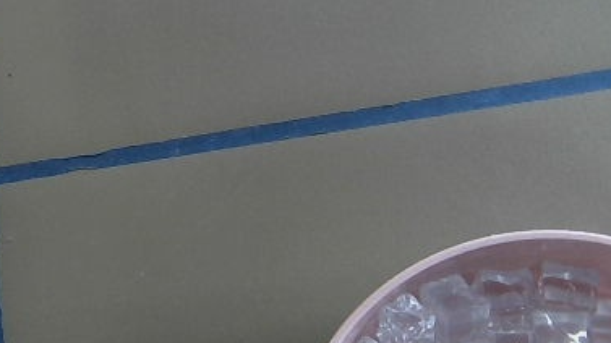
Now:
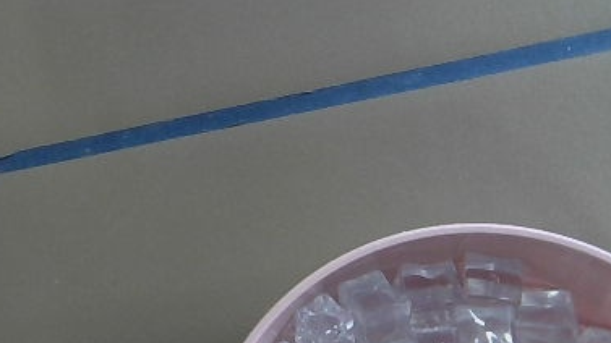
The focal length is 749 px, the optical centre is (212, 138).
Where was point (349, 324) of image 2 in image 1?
[429, 323]
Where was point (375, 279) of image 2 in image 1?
[454, 282]
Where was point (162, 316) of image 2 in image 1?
[242, 310]
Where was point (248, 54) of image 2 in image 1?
[333, 67]
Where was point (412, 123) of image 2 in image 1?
[488, 139]
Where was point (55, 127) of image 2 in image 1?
[147, 128]
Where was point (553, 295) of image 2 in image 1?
out of view
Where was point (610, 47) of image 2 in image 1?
out of view
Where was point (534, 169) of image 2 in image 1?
[605, 187]
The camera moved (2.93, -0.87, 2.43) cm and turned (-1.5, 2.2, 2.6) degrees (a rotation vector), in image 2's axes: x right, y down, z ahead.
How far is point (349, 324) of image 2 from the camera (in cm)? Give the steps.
Match in image 1: (429, 323)
Lens distortion: small
With the camera's turn undone = (429, 323) rotated by (1.5, -2.2, -2.6) degrees = (405, 291)
Shift in x = 405 - 349 = 56 px
Pixels from centre = 405 - 212 = 193 px
Depth = (focal length * move right - pixels from centre * move ahead) / shift = (749 * 2.93 - 193 * 2.43) / 56 = (2194.57 - 468.99) / 56 = 1725.58 / 56 = 30.8 cm
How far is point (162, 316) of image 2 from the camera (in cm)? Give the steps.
Match in image 1: (242, 310)
Lens distortion: small
With the camera's turn undone = (242, 310) rotated by (1.5, -2.2, -2.6) degrees = (220, 288)
Shift in x = 220 - 162 = 58 px
Pixels from centre = 220 - 212 = 8 px
Depth = (focal length * move right - pixels from centre * move ahead) / shift = (749 * 2.93 - 8 * 2.43) / 58 = (2194.57 - 19.44) / 58 = 2175.13 / 58 = 37.5 cm
